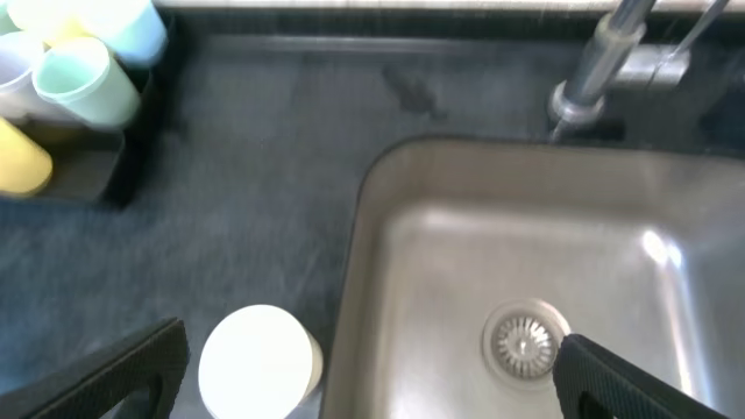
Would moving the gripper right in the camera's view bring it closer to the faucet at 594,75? yes
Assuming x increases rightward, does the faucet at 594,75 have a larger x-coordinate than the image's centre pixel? yes
